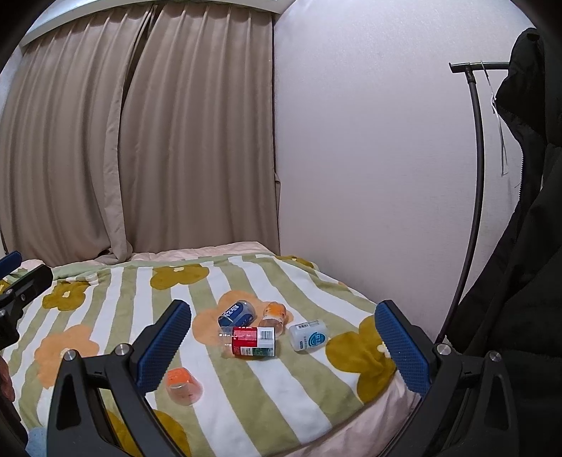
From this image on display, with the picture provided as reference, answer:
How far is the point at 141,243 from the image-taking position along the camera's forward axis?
1.05 m

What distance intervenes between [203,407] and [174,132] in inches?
49.38

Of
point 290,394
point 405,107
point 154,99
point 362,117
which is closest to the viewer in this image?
point 290,394

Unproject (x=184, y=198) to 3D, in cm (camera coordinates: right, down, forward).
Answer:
(-54.0, -17.2, 114.3)

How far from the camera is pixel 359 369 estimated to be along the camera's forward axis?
35.5 centimetres

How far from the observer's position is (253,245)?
1219 mm

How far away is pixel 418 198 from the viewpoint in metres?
0.58

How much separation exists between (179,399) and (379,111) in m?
0.98

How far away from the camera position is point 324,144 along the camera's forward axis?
0.93 meters

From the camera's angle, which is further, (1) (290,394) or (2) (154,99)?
(2) (154,99)

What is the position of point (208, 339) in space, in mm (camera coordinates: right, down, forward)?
(-177, 265, 461)

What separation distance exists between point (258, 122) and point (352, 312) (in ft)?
3.94

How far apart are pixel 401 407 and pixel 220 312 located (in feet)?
1.74

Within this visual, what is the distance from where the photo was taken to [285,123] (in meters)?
1.19

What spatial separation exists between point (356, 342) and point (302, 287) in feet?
1.01

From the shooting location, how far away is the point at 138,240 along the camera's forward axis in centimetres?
104.1

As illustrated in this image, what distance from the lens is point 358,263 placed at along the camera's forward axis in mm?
834

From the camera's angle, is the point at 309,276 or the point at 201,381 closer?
the point at 201,381

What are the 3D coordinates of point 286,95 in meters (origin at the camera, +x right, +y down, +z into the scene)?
(0.033, -0.796, 1.139)

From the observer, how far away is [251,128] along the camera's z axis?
124.6 centimetres

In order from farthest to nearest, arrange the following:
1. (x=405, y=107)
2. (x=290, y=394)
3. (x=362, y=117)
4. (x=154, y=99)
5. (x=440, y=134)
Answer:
(x=154, y=99) → (x=362, y=117) → (x=405, y=107) → (x=440, y=134) → (x=290, y=394)

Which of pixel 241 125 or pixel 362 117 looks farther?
pixel 241 125

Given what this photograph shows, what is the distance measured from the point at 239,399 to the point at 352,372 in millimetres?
227
